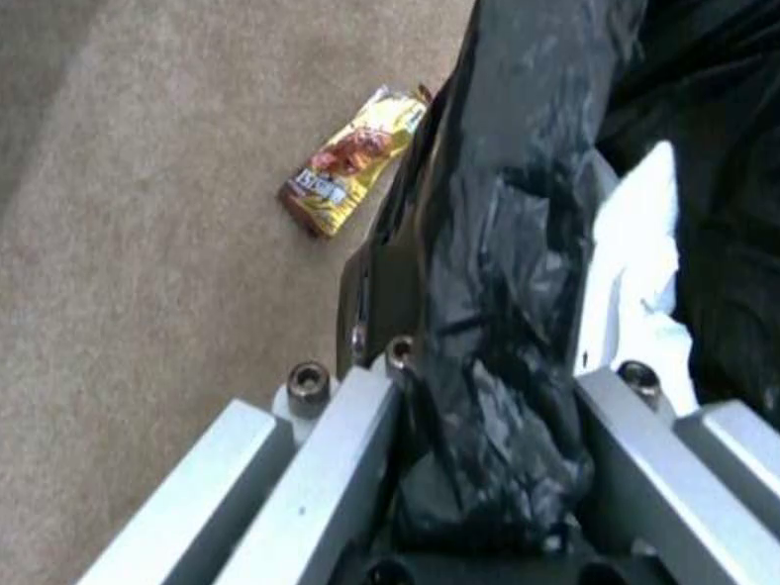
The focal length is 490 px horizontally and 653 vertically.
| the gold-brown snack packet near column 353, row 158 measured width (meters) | 0.07 |
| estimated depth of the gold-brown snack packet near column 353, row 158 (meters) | 0.56 |
